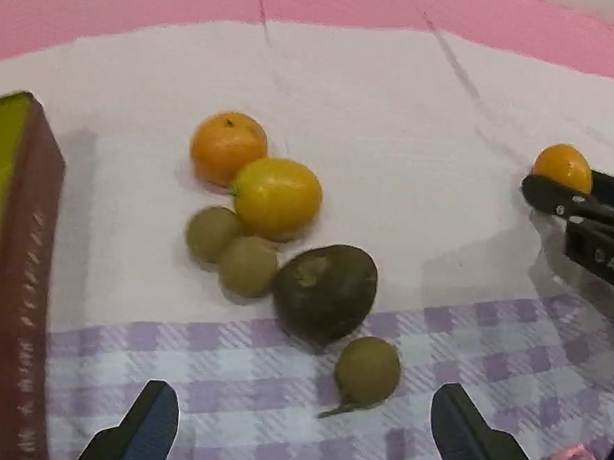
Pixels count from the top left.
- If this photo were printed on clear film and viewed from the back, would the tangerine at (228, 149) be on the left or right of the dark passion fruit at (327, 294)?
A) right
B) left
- A
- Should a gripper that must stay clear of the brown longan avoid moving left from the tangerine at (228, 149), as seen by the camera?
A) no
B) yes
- A
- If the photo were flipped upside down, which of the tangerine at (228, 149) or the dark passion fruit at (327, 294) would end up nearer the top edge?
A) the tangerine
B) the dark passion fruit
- B
